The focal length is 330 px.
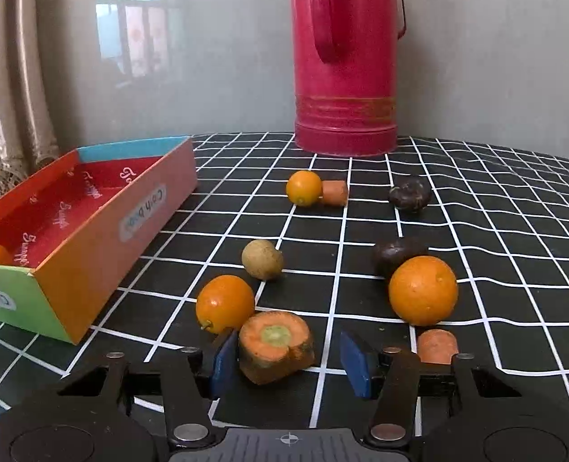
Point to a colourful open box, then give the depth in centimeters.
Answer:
(110, 232), 20.9 centimeters

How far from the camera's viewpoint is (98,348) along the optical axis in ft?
0.557

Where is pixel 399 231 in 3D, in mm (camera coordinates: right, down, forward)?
(94, 0, 264)

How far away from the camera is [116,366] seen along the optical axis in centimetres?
7.8

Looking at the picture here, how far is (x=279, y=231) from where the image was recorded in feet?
0.901

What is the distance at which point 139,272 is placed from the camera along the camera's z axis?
23.5 cm

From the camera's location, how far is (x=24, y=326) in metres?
0.171

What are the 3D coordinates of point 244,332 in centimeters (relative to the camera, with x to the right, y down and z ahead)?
(-1.9, 4.6, 14.8)

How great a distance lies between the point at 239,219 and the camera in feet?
0.971

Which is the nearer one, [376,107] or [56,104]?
[376,107]

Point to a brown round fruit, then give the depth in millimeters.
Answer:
(262, 259), 207 millimeters

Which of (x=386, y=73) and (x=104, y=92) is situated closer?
(x=386, y=73)

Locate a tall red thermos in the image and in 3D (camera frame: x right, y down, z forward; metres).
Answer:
(346,47), at (0.074, -0.223, 0.359)

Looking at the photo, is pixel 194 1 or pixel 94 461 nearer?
pixel 94 461

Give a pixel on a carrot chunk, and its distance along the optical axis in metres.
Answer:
(277, 346), 0.142 metres

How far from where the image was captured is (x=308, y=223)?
0.926 feet

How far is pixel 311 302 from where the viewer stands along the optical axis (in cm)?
19.9

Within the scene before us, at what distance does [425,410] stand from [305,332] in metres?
0.066

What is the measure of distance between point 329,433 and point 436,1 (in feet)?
1.963

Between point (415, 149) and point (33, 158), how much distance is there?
30.22 inches

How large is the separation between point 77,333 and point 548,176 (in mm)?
574
